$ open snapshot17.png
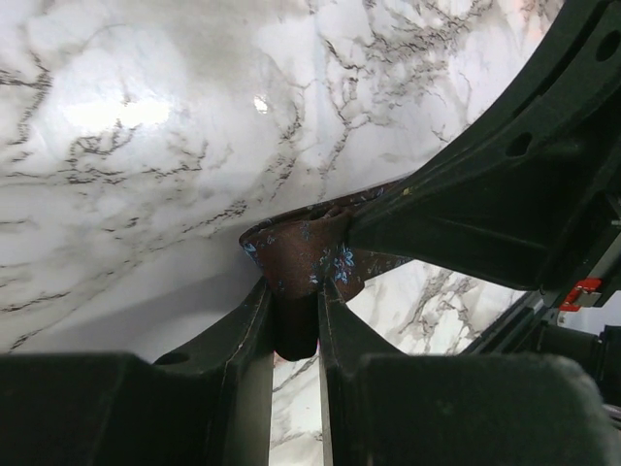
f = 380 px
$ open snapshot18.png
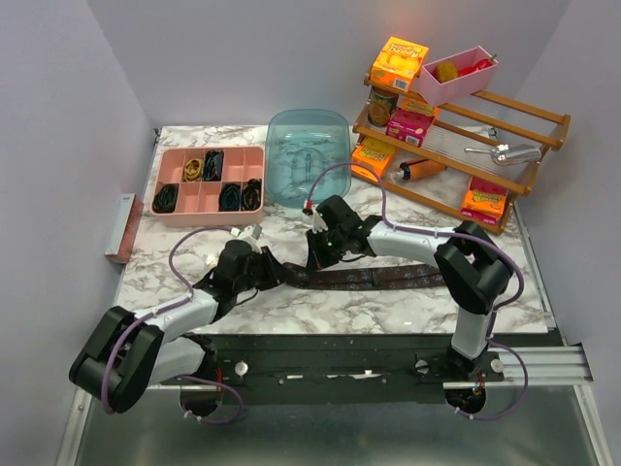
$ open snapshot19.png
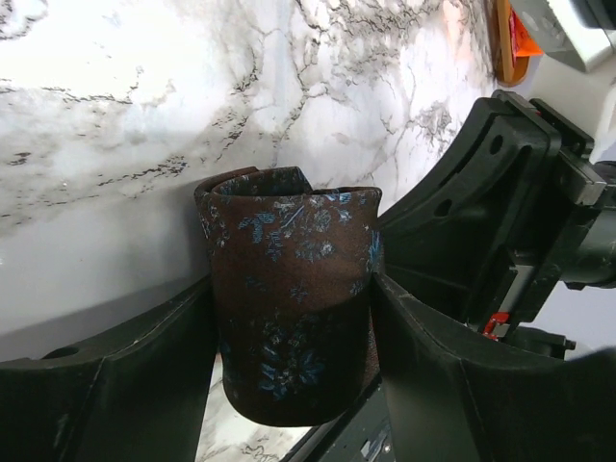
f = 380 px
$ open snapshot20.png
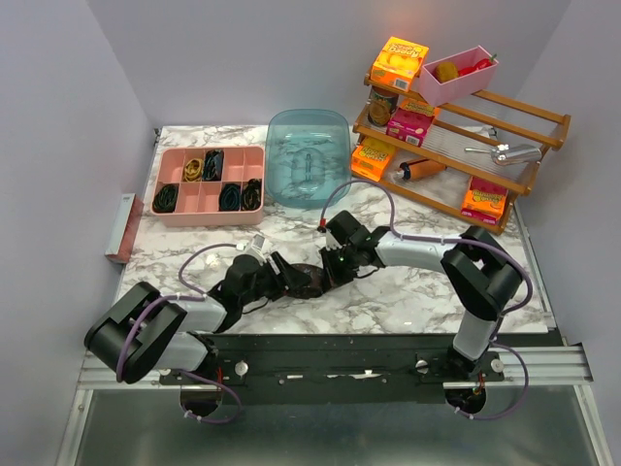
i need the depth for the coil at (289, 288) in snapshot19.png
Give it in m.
about 0.111 metres
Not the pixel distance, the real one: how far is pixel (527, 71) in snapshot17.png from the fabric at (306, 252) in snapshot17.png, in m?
about 0.101 metres
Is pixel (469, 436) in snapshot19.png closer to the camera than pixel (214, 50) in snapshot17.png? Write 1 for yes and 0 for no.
1
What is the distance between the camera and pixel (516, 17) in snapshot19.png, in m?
about 0.472 metres
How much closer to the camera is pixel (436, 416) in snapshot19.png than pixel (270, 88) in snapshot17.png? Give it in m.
0.099 metres
